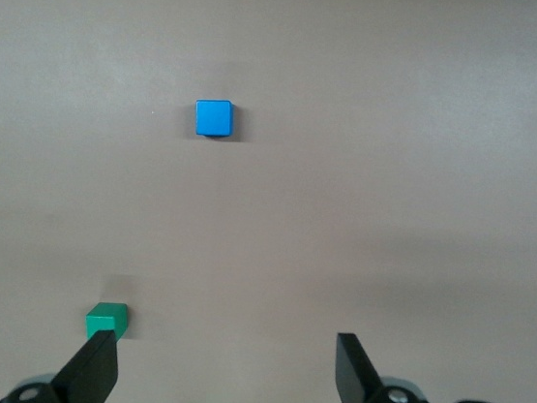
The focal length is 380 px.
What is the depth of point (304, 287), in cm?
63.3
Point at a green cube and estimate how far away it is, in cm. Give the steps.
Pixel: (109, 316)
Edges: (86, 319), (126, 321)
Size in the image = √((126 − 86)² + (321 − 319)²) = 40 px
True size ≈ 6.5 cm
Depth = focal length × true size / size in the image = 380 × 6.5 / 40 = 61.8 cm
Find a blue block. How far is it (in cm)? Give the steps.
Pixel: (215, 112)
Edges: (196, 118), (232, 118)
Size in the image = 232 − 196 = 36 px
True size ≈ 5.1 cm
Depth = focal length × true size / size in the image = 380 × 5.1 / 36 = 53.8 cm
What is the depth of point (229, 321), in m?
0.65
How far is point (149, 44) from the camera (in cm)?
56.9
